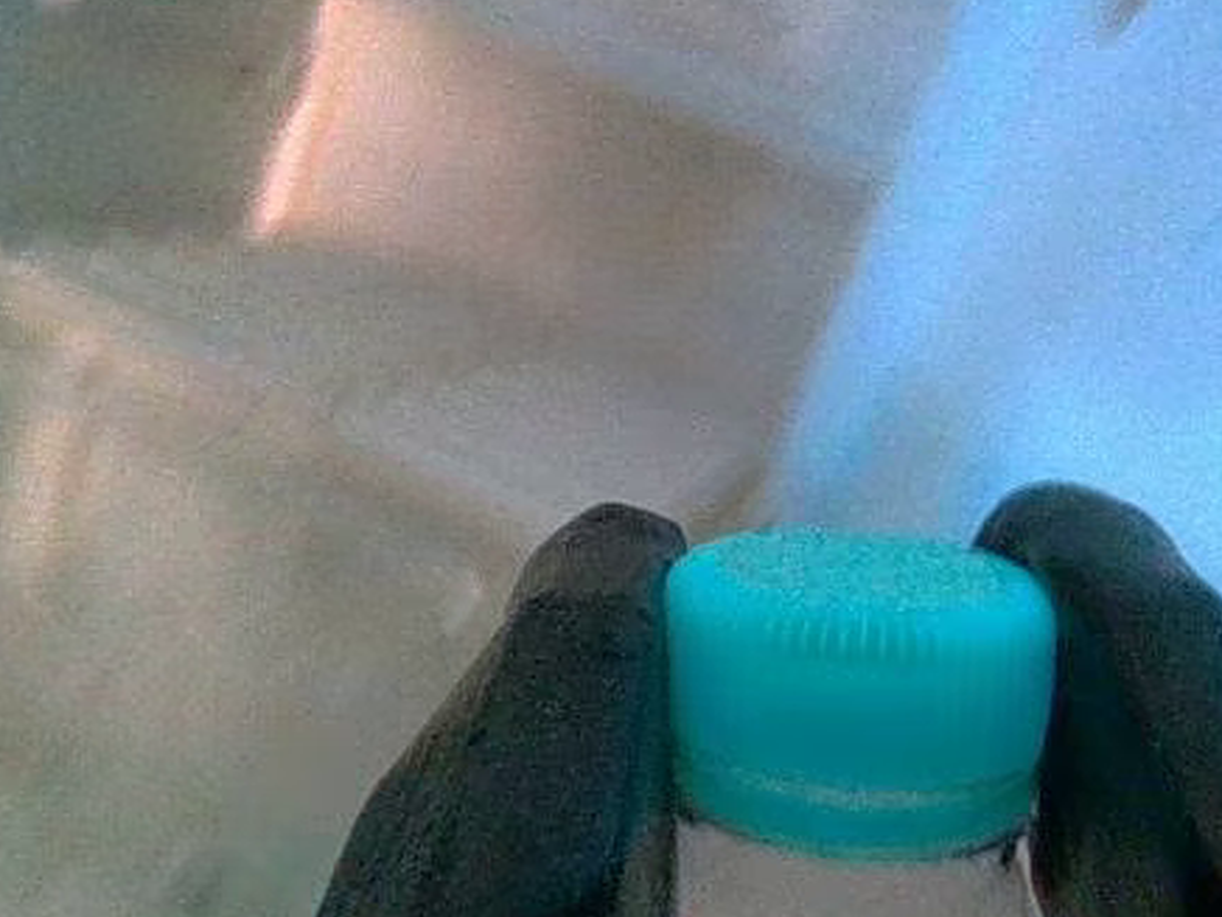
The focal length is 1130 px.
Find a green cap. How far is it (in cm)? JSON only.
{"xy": [861, 680], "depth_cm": 7.4}
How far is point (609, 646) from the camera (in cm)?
7.3
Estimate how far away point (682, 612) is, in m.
0.079
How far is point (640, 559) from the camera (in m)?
0.085
